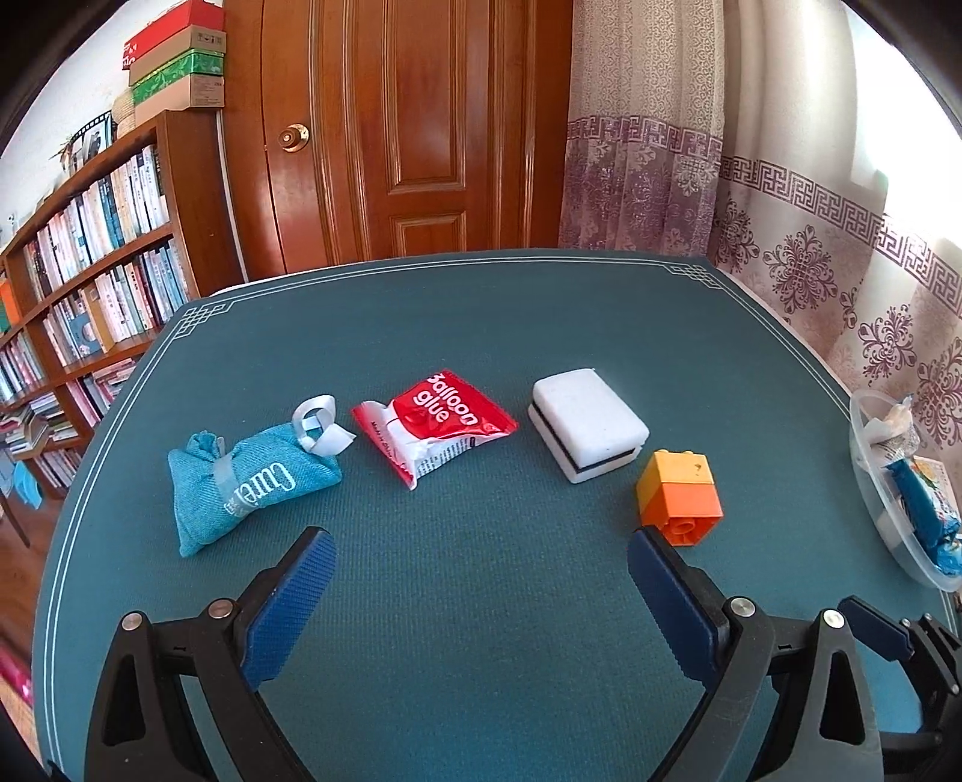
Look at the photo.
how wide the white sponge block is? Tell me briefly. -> Just about 5.0 centimeters.
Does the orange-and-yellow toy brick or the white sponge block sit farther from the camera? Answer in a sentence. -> My answer is the white sponge block.
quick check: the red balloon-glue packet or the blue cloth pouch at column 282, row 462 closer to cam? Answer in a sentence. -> Pretty sure it's the blue cloth pouch.
